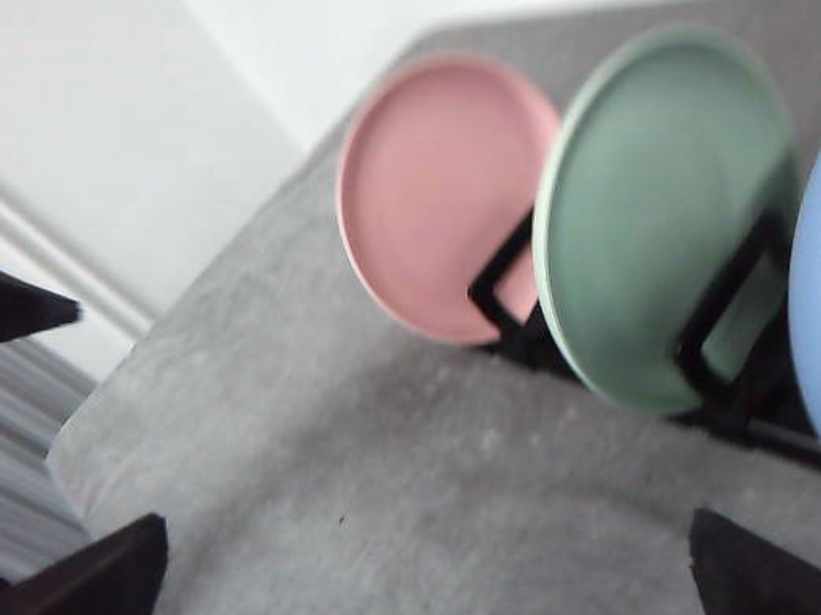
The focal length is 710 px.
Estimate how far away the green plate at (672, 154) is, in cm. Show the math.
True span ~ 19.3 cm
Edge pixels: (575, 369), (744, 47)
Apparent span = sqrt((744 - 575)**2 + (369 - 47)**2) = 364 px
Distance = focal length * true span / apparent span = 710 * 19.3 / 364 = 37.6 cm
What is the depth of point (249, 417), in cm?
67.2
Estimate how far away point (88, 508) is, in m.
0.723
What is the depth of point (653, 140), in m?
0.373
